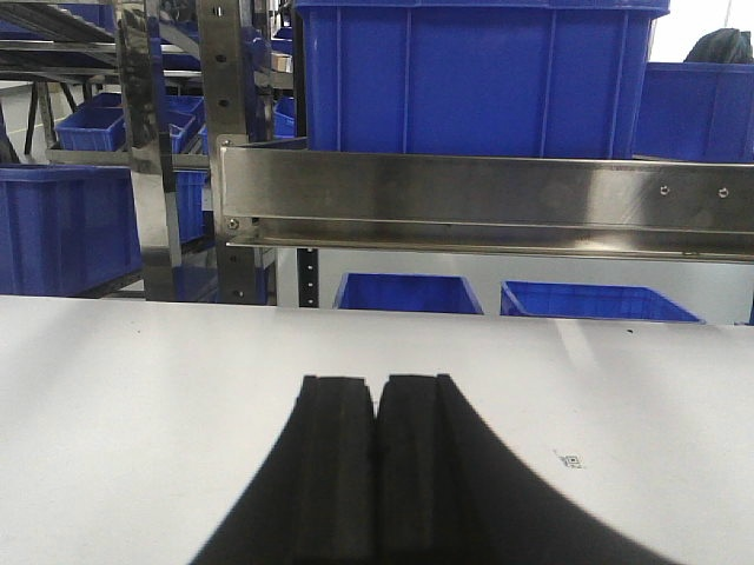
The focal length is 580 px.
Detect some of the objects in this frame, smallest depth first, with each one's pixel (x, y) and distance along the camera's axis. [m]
1. blue plastic bin: [514, 78]; 0.574 m
2. metal shelving rack: [275, 194]; 0.596 m
3. blue plastic bin: [65, 230]; 0.769 m
4. metal shelving rack: [72, 50]; 0.990 m
5. blue plastic bin: [694, 112]; 1.063 m

